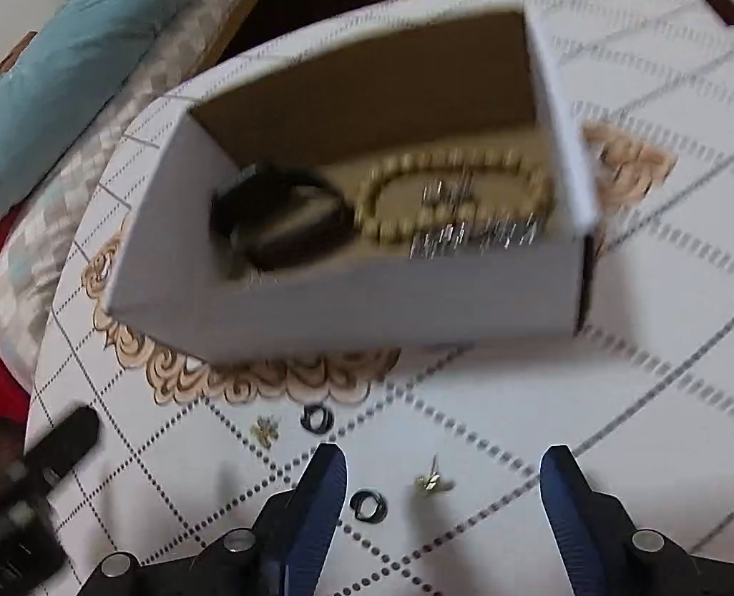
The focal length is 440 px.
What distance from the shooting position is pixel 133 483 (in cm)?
21.2

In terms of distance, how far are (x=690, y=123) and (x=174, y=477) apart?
1.058ft

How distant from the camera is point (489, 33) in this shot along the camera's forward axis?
161 mm

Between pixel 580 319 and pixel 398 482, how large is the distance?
9.1 centimetres

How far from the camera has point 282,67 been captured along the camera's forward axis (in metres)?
0.188

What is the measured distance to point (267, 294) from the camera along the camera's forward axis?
5.37 inches

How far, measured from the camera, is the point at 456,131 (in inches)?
8.42

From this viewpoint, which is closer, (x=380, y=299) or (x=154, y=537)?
(x=380, y=299)

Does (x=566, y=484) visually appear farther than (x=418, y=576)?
No

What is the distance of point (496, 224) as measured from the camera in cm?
17.9

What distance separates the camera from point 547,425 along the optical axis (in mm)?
143

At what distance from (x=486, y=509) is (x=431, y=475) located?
0.95 inches

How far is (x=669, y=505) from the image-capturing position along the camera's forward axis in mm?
113

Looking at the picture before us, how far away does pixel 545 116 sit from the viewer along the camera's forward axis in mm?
156

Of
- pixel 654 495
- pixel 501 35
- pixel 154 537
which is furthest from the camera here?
pixel 154 537

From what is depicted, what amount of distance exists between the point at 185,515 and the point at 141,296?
0.354 feet

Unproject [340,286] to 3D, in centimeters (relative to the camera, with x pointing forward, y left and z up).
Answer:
(12.9, 0.8, 0.3)

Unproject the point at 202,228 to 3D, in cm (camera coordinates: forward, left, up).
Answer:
(21.9, 8.7, 3.7)

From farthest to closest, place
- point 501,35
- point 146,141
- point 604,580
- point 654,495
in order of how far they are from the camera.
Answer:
point 146,141 → point 501,35 → point 654,495 → point 604,580

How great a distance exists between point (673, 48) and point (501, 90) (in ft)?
0.446

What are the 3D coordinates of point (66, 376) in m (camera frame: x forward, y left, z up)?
(0.281, 0.236, -0.052)

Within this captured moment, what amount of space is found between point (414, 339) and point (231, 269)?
11.9cm

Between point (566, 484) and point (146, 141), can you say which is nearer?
point (566, 484)
